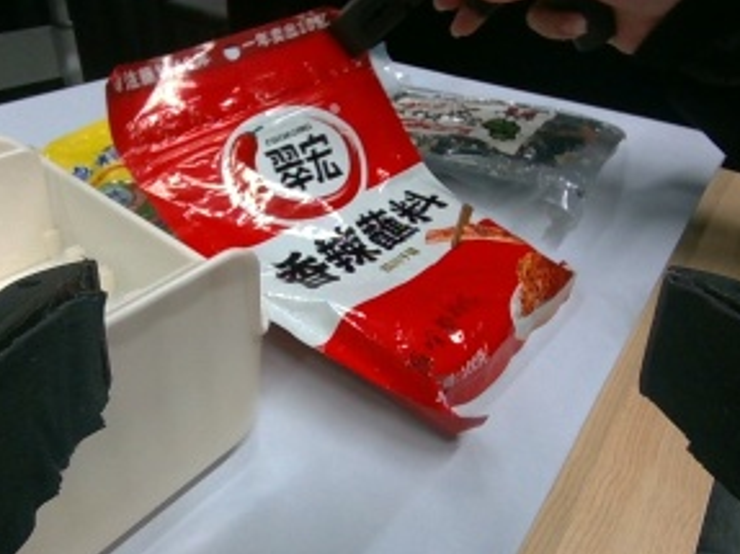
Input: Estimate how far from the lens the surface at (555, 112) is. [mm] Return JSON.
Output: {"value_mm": 431}
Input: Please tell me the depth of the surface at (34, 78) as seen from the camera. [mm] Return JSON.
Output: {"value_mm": 1622}
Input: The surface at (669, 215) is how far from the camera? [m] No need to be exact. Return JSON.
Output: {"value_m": 0.37}
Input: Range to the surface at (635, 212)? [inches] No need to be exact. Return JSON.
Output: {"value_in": 15}
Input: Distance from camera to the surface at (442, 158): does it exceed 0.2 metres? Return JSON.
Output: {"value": true}
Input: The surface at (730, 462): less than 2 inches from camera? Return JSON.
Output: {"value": false}
